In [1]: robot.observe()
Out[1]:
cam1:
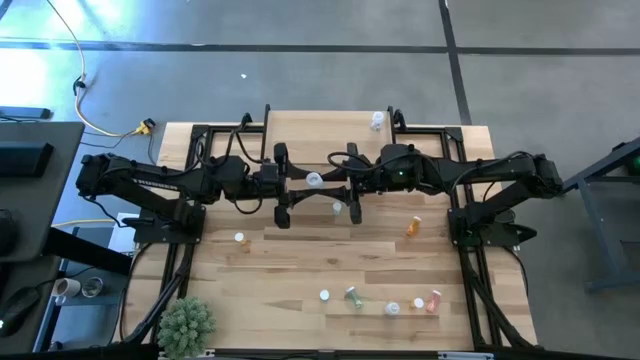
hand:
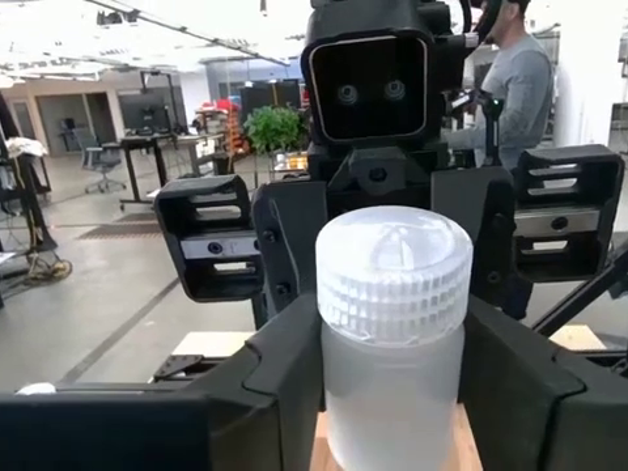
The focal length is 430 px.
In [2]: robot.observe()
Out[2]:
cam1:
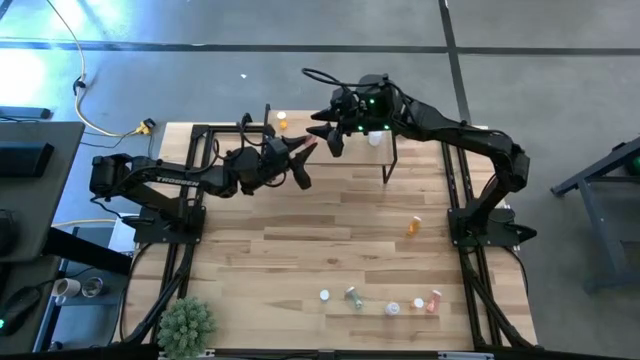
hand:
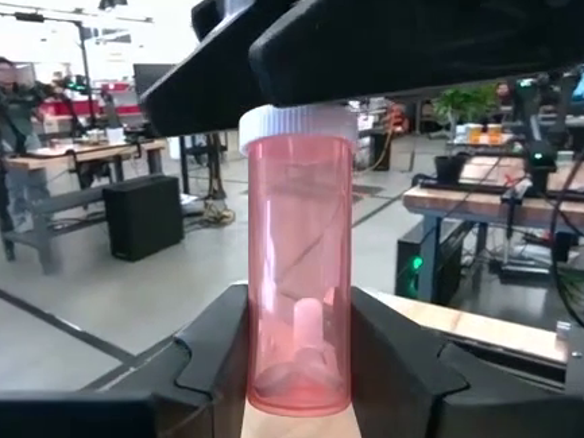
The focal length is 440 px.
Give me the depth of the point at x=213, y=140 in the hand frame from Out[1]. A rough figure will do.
542 centimetres
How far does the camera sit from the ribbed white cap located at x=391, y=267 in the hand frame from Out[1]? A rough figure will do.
8 centimetres
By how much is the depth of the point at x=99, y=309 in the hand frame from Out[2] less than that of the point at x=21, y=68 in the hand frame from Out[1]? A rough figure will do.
271 centimetres
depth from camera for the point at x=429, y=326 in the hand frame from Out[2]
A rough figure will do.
68 centimetres
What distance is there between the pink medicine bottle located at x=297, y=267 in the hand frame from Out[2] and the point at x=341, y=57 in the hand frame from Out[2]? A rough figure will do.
4 centimetres
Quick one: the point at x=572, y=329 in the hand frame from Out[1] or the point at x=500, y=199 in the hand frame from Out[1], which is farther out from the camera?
the point at x=572, y=329 in the hand frame from Out[1]
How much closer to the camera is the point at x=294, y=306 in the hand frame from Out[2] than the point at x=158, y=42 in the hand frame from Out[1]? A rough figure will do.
527 centimetres
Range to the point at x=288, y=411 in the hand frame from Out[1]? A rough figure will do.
6 centimetres
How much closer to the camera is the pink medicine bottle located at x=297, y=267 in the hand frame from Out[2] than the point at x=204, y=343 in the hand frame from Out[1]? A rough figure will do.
74 centimetres
